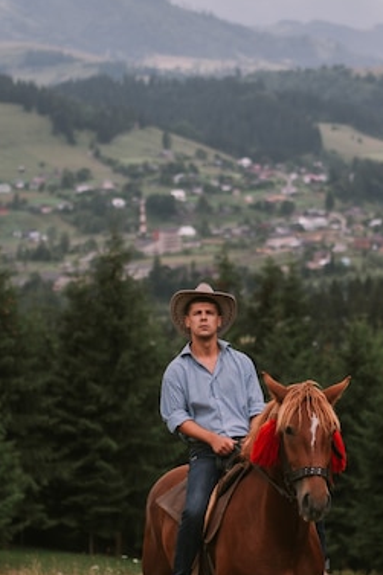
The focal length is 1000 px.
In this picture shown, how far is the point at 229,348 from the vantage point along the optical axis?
906 centimetres

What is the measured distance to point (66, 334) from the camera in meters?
42.3

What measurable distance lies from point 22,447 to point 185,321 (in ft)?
106

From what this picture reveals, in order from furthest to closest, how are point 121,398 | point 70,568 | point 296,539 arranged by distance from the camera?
point 121,398
point 70,568
point 296,539

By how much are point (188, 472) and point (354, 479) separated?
1150 inches

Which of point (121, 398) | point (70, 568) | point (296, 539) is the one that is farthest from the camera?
point (121, 398)

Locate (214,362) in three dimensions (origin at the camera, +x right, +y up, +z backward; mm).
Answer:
(205, -671, -8927)

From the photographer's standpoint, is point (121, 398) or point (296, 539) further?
point (121, 398)

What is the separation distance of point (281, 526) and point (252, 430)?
0.81m

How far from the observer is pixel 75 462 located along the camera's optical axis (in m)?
39.8

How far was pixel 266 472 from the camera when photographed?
7781mm

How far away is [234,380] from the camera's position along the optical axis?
8.85 meters

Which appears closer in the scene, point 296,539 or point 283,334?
point 296,539

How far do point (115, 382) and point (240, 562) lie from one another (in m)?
33.4

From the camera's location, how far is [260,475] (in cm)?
799

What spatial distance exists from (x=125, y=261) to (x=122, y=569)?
44.0 ft

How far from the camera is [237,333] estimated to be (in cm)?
4639

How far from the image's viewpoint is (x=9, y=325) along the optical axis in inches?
1562

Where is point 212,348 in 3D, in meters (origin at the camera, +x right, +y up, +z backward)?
(0.19, -0.55, -8.91)

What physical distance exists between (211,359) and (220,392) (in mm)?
323

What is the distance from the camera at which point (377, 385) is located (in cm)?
4115

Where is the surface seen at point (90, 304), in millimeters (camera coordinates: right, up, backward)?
(-4197, -714, -41900)
